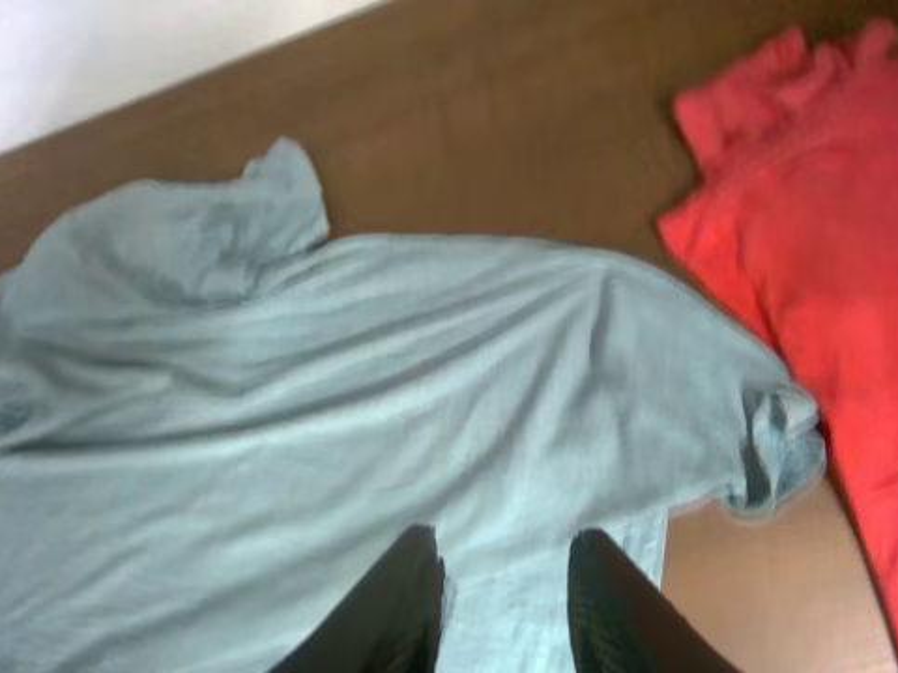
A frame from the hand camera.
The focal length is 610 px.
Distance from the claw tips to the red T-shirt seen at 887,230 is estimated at 40.5 cm.
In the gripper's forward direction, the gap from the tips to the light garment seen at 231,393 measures 31.9 cm.
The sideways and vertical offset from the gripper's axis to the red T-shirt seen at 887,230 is 25.1 cm right and 3.1 cm down.
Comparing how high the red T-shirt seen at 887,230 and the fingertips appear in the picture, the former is higher.
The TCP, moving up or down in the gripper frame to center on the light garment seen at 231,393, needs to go 15.6 cm down.
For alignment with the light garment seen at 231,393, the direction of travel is left.
